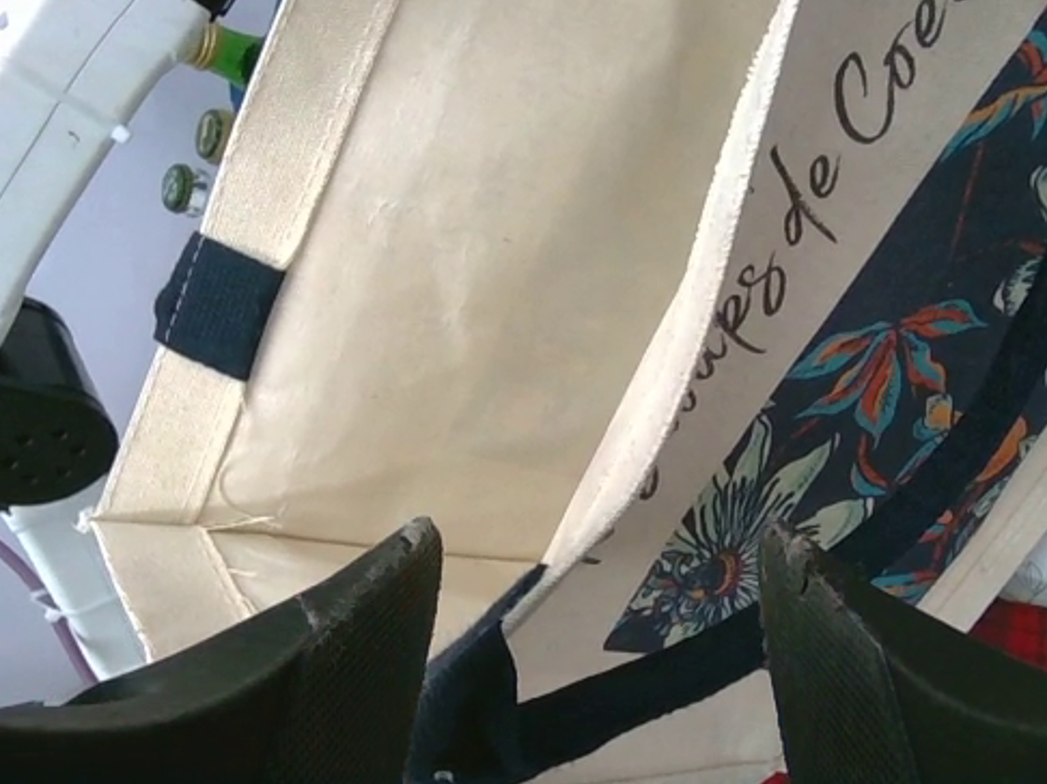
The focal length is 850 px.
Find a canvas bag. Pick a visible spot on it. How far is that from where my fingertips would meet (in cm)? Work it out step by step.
Where the fingertips would meet: pixel (595, 532), depth ≈ 14.9 cm
Canvas bag: pixel (500, 393), depth ≈ 32.1 cm
Ahead = object depth − fingertip depth = 32.1 − 14.9 = 17.2 cm
Right of the fingertips ≈ -3.8 cm
Down from the fingertips ≈ -3.0 cm
Distance = √(ahead² + right² + down²) = √(17.2² + (-3.8)² + (-3.0)²) = 17.9 cm
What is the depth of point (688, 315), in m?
0.16
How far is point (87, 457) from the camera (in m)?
0.40
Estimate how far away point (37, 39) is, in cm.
30.0
